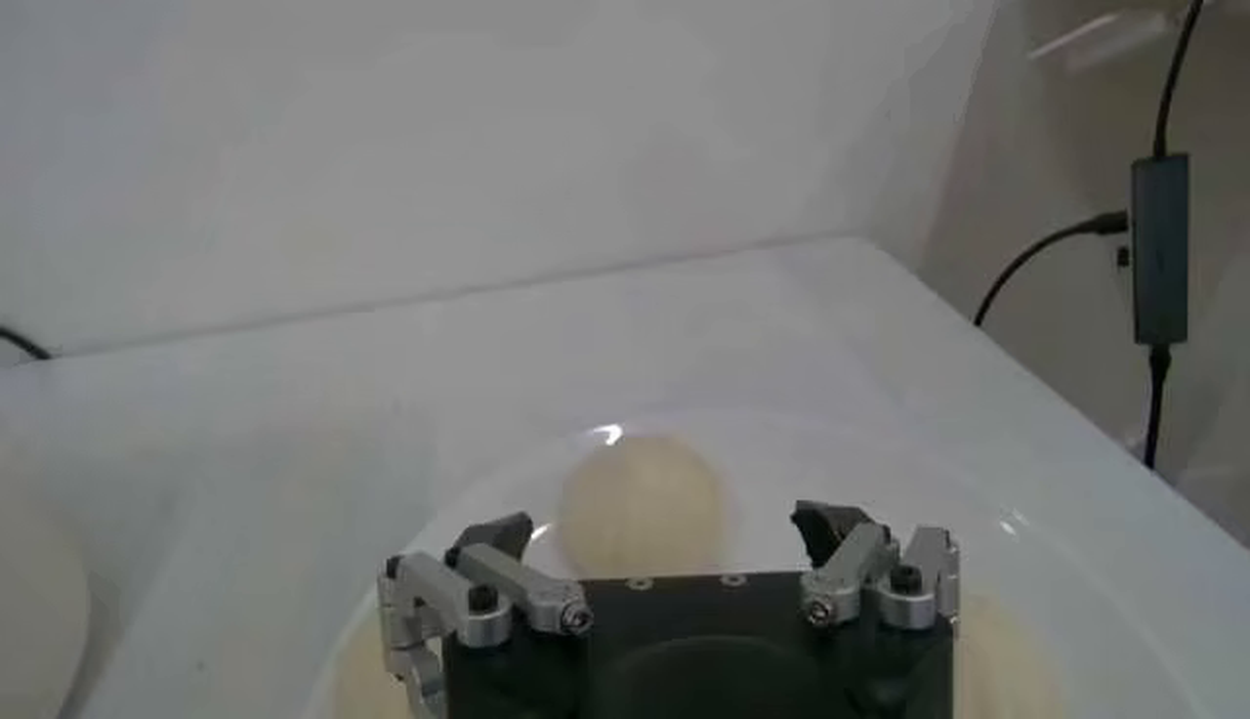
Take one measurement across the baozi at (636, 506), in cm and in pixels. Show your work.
True span ≈ 9.0 cm
Endpoints: (557, 509), (724, 503)
Span in the image = √((724 - 557)² + (509 - 503)²) = 167 px
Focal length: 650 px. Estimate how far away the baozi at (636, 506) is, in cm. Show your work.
Depth = focal length × true span / span in the image = 650 × 9.0 / 167 = 35.0 cm
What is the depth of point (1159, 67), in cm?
52.4
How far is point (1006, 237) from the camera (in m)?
0.688
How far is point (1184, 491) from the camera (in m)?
0.615
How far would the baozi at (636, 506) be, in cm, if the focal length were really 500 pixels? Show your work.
Depth = focal length × true span / span in the image = 500 × 9.0 / 167 = 26.9 cm
